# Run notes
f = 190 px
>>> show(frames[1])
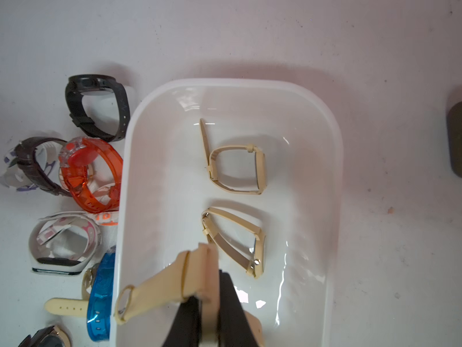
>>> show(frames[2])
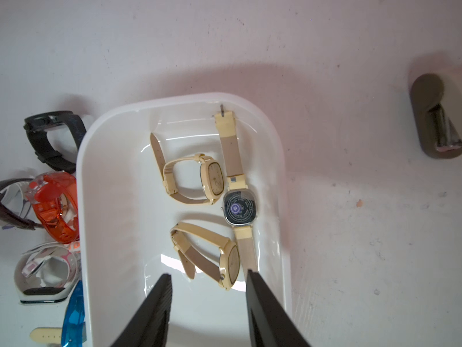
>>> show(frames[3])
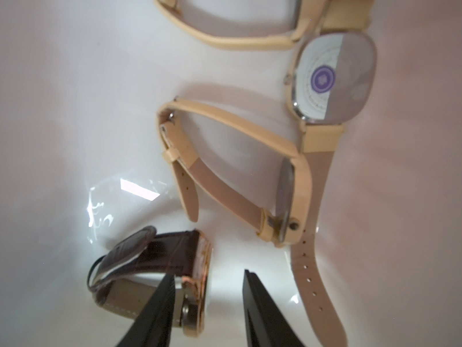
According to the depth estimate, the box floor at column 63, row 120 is 80 mm from the camera.
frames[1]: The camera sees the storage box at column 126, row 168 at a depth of 152 mm.
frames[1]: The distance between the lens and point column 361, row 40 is 213 mm.
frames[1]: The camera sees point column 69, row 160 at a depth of 179 mm.
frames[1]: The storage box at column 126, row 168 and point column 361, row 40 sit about 258 mm from each other.
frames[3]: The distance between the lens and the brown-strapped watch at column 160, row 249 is 88 mm.
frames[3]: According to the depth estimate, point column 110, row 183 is 94 mm from the camera.
